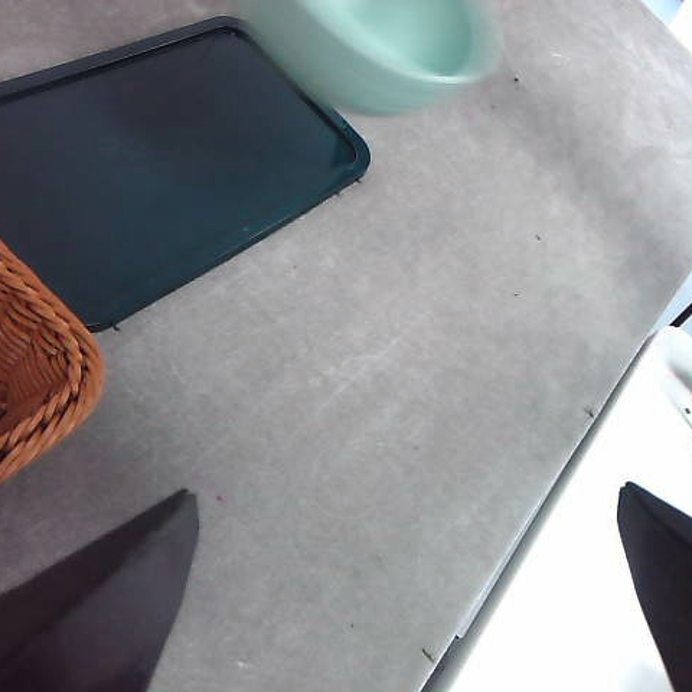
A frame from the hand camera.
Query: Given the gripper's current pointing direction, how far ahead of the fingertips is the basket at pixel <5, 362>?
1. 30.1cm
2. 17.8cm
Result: 2. 17.8cm
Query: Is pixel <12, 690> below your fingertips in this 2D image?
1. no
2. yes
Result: 2. yes
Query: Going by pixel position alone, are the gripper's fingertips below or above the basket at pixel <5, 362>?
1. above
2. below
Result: 2. below
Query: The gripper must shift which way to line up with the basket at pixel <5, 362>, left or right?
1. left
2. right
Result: 1. left
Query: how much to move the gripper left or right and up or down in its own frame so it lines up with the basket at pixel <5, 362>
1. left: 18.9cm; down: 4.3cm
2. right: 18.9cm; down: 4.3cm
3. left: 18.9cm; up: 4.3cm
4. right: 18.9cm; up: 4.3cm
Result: 1. left: 18.9cm; down: 4.3cm
